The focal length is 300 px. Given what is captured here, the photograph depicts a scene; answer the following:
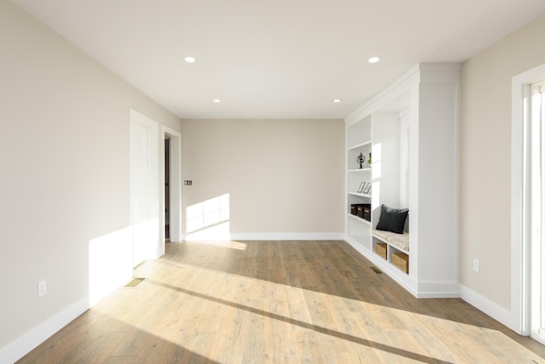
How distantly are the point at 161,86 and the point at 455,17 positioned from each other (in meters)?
3.30

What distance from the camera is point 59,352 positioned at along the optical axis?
7.36 feet

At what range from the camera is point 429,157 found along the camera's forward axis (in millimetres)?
3321

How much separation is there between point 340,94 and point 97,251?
3687 mm

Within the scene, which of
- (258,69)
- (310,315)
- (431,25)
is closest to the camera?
(431,25)

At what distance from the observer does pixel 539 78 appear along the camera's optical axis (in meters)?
2.36

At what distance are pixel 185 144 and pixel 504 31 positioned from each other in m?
5.23

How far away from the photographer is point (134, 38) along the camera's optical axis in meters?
2.61

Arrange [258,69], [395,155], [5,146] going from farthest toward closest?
[395,155]
[258,69]
[5,146]

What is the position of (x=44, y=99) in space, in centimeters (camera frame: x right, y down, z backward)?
(-179, -65, -236)

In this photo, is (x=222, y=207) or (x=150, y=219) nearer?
(x=150, y=219)

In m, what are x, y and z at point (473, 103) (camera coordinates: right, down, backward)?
(2.05, -0.80, -3.10)

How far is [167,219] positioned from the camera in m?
7.03

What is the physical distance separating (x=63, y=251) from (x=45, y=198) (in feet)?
1.69

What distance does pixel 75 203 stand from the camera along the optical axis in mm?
2758

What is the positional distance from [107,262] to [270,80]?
283 centimetres

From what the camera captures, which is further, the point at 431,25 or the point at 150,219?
the point at 150,219

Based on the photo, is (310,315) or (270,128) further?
(270,128)

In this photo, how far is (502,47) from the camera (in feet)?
8.87

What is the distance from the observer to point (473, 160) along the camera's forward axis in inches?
122

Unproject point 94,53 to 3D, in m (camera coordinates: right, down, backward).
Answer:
(-1.73, -1.24, -2.92)

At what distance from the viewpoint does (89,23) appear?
2.35 m

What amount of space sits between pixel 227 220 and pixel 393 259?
3373 mm
